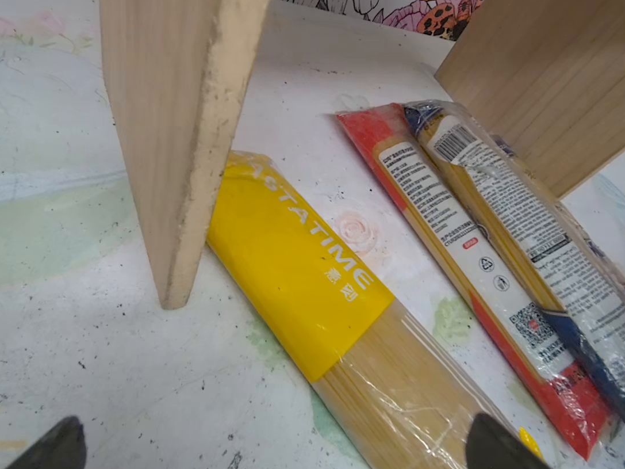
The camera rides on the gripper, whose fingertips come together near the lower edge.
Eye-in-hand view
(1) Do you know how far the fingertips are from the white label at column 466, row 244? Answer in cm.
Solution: The white label at column 466, row 244 lies roughly 24.3 centimeters from the fingertips.
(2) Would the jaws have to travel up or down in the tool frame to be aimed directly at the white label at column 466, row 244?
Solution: For pointing at the white label at column 466, row 244, the required vertical shift in gripper coordinates is down.
